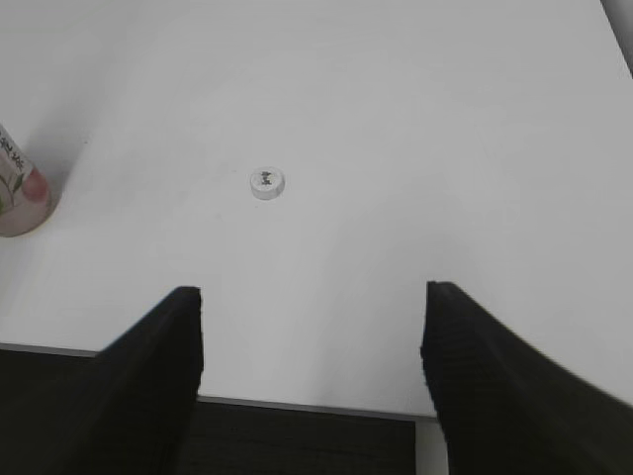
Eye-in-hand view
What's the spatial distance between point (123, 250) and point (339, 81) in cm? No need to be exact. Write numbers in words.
twenty-eight centimetres
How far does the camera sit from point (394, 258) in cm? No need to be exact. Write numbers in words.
forty centimetres
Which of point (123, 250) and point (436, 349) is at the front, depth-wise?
point (436, 349)
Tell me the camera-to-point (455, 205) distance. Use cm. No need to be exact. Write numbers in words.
forty-two centimetres
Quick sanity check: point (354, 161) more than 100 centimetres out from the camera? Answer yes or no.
no
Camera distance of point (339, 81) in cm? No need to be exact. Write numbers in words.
fifty-two centimetres
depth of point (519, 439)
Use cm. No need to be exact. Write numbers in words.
seven centimetres
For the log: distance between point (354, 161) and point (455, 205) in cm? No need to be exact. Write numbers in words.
ten centimetres
